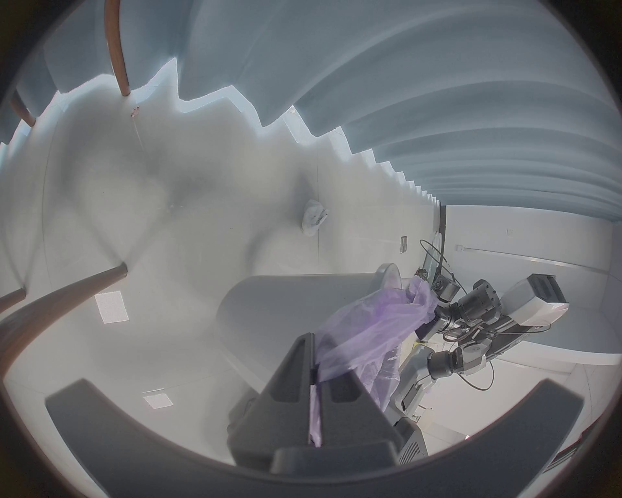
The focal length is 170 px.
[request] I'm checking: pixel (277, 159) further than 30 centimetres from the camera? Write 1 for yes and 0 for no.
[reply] 1
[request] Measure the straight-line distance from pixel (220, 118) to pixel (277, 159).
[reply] ~19.7 centimetres.
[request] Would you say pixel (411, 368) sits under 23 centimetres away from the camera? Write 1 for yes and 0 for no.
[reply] 0
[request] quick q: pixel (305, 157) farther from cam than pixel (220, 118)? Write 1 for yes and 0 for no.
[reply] 1
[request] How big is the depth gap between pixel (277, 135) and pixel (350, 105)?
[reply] ~11.4 centimetres.
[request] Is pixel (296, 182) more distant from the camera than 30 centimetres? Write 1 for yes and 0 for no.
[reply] 1
